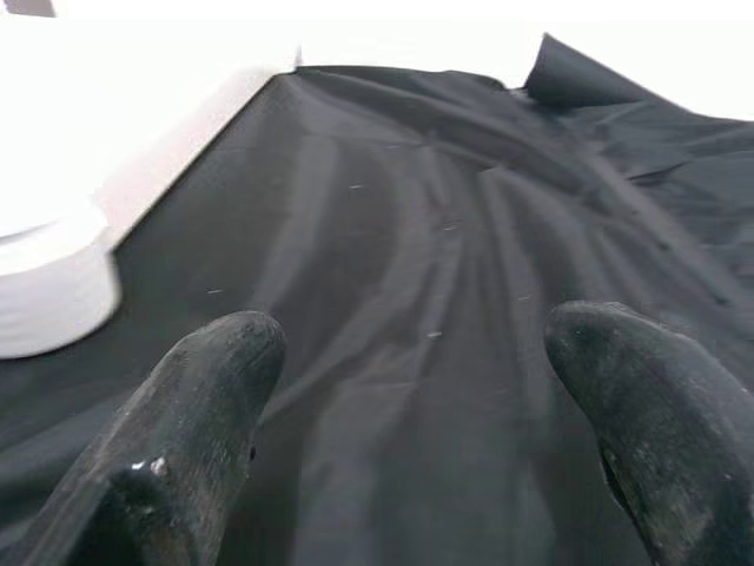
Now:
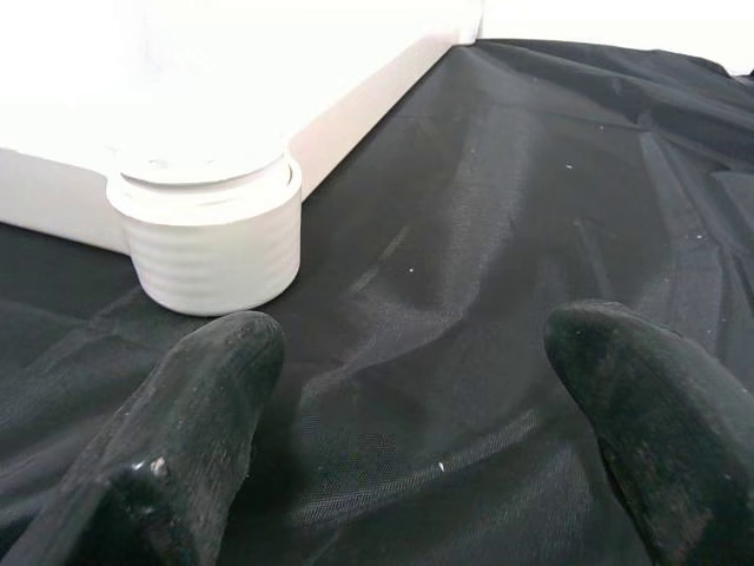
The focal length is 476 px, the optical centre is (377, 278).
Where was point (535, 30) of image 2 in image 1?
[348, 58]
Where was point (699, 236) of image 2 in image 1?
[454, 228]
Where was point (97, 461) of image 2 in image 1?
on the gripper
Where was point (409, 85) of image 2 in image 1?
[226, 120]
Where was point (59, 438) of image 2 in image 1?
out of view
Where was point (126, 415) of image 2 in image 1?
on the gripper
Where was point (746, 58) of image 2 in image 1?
[515, 77]
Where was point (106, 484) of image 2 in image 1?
on the gripper
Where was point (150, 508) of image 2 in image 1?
on the gripper
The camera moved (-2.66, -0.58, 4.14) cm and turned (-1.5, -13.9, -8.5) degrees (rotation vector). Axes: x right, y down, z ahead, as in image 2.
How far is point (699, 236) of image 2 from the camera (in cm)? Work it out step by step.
Match in image 1: (454, 228)
Lens distortion: small
Without the rotation = (454, 228) rotated by (1.5, 13.9, 8.5) degrees = (588, 233)
Shift in x = 588 - 699 = -111 px
Pixels from centre = 588 - 377 = 211 px
Depth = (focal length * move right - pixels from centre * move ahead) / shift = (476 * (-2.66) - 211 * 4.14) / (-111) = (-1266.16 - 873.54) / (-111) = -2139.7 / (-111) = 19.3 cm
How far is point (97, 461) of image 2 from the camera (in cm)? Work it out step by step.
Match in image 1: it moves with the camera, so can't triangulate
Estimated depth ≈ 5.7 cm
